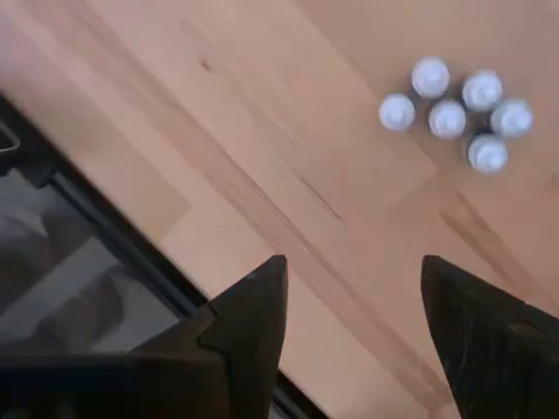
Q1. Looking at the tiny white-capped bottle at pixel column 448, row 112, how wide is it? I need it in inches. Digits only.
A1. 0.7

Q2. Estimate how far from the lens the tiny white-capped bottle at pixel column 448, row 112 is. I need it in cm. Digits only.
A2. 17.7

